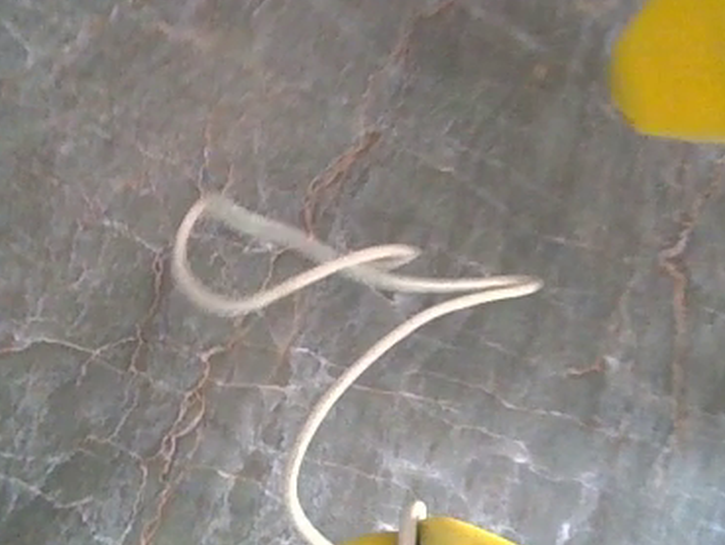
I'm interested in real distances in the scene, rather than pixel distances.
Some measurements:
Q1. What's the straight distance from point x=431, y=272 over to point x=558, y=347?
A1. 3.8 centimeters

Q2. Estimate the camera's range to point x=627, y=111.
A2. 13.4 centimeters

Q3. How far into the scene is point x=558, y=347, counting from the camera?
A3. 18.4 centimeters

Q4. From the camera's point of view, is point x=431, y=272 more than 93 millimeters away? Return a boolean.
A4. True

